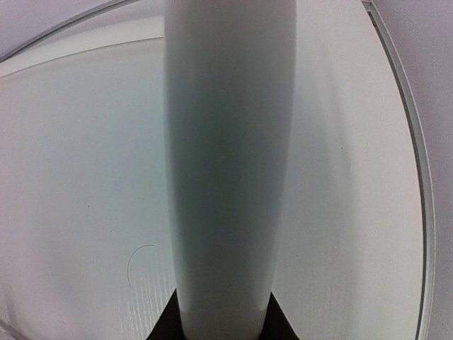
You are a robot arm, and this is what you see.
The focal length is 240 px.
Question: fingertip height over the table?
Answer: The tips are 9.3 cm up.

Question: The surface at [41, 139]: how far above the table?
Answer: It's 0.0 cm up.

